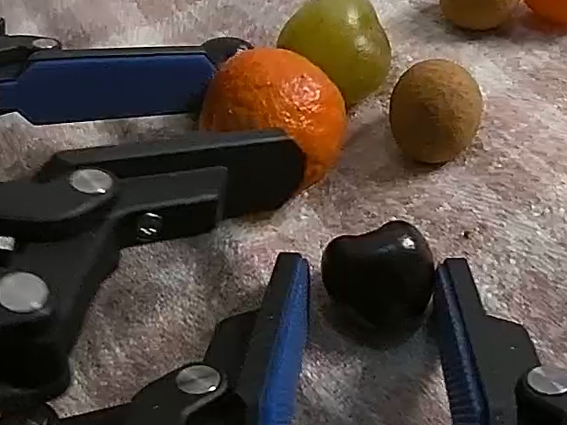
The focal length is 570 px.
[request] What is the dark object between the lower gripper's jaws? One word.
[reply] cherry
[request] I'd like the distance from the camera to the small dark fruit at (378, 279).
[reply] 116 millimeters, roughly.
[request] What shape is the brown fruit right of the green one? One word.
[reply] round
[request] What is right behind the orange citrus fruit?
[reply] a green fruit
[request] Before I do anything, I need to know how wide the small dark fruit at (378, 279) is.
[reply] roughly 24 millimeters
